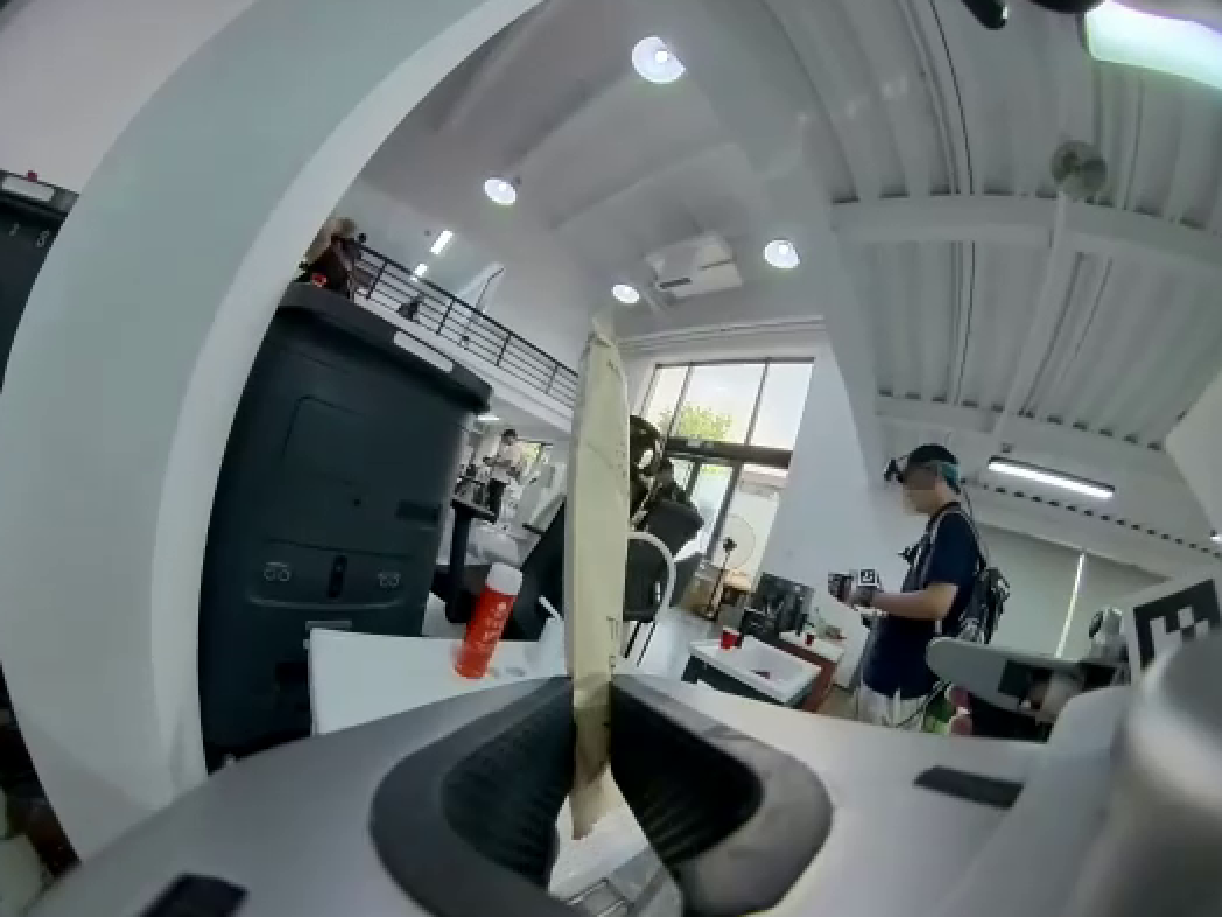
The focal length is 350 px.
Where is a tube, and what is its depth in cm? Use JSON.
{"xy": [595, 540], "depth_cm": 10.8}
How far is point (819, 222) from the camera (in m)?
1.11
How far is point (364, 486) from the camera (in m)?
0.60
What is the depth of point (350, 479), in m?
0.57
